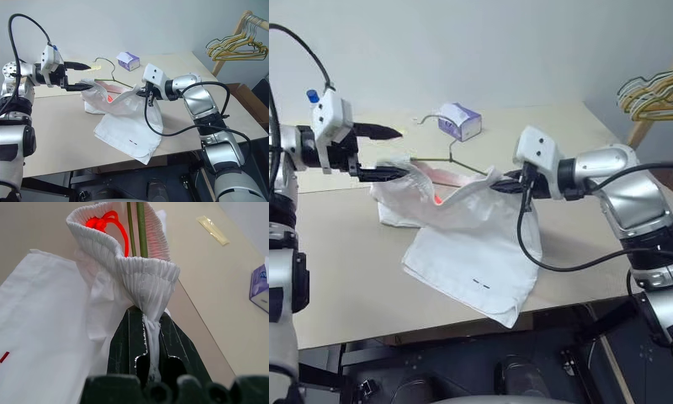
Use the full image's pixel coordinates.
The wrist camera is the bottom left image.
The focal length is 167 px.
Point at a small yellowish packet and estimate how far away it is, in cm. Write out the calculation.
Pixel: (213, 230)
Edge pixels: (200, 216), (227, 244)
Size in pixels = √((227 − 200)² + (244 − 216)²) = 39 px
Physical size ≈ 13.4 cm
Distance = focal length × physical size ÷ size in pixels = 167 × 13.4 ÷ 39 = 57.4 cm
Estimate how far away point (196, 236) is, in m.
0.489
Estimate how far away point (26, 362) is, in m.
0.185
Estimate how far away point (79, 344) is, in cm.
21.0
